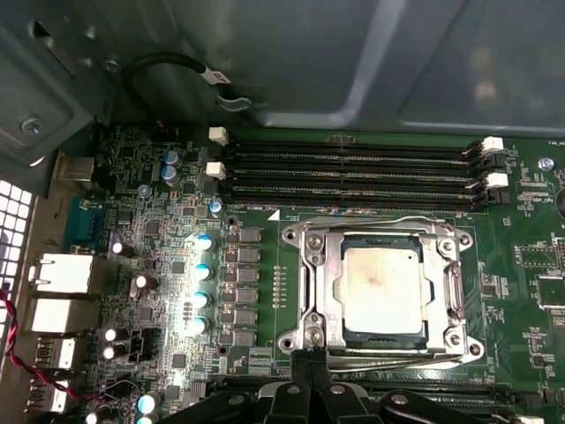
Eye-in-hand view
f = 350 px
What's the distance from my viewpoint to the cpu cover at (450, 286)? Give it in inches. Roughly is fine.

7 inches

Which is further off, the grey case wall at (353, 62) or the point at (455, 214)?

the point at (455, 214)

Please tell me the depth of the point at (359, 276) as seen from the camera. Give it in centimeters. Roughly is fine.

18 centimeters

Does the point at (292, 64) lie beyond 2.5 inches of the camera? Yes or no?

yes

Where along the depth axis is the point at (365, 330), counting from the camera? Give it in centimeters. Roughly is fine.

17 centimeters

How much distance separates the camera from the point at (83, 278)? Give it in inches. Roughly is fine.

6 inches

